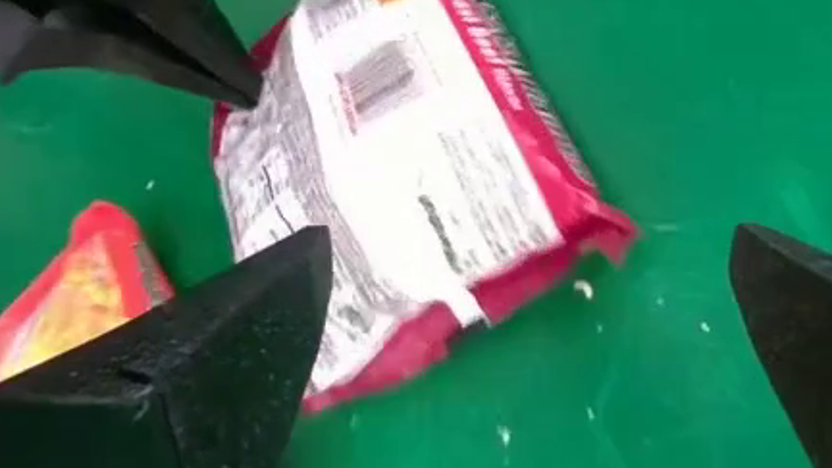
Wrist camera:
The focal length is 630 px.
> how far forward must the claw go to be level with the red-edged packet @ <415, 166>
64mm
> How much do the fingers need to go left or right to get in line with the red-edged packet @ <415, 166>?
31mm left
